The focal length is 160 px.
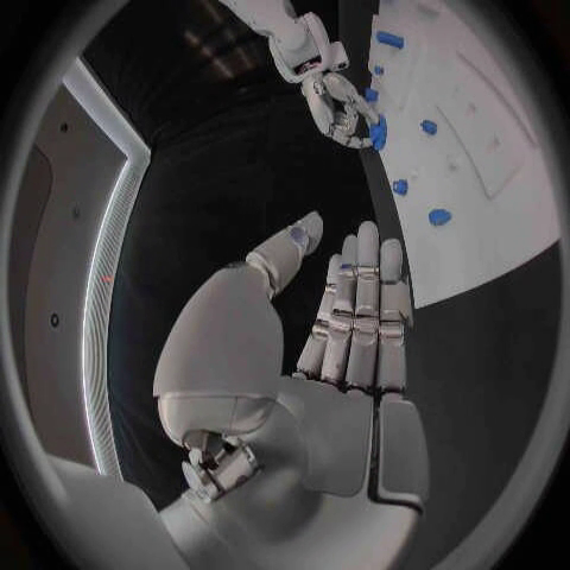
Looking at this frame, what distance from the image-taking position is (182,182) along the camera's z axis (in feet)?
2.921

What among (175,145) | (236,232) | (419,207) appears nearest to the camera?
(419,207)

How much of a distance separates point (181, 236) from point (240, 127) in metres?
0.752

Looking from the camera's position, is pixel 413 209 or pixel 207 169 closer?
pixel 413 209

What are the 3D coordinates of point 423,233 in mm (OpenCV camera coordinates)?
(189, -57, 176)

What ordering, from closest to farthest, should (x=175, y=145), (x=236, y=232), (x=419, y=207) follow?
(x=419, y=207) → (x=236, y=232) → (x=175, y=145)

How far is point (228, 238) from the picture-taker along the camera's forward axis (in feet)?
2.292

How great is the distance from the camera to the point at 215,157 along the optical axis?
895 mm

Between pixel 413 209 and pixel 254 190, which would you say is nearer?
pixel 413 209

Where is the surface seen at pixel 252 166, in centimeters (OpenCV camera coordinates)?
(-19.5, -51.5, 79.0)

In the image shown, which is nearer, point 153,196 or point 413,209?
point 413,209

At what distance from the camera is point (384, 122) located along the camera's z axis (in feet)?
0.678

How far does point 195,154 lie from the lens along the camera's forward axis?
949 millimetres

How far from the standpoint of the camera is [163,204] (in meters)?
0.854

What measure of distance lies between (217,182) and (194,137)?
67.9 cm

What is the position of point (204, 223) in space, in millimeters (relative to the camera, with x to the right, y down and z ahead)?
(-427, -250, 752)

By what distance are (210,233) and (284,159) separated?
46.9 cm

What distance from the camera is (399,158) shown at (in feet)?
0.648

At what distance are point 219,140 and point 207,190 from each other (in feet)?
1.323

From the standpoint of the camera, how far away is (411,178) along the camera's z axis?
0.180 metres

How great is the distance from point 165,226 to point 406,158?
110.9 centimetres

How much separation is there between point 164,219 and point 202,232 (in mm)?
367

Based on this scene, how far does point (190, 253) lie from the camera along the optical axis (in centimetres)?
71.0
